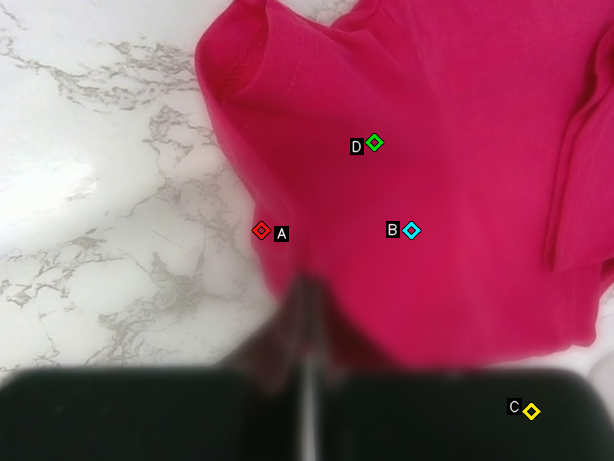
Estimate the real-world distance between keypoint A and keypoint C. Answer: around 163 mm
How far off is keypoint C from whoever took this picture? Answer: around 31 mm
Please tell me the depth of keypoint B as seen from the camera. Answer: around 223 mm
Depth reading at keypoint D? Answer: around 190 mm
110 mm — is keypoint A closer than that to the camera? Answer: nope
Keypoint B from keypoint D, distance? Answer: around 56 mm
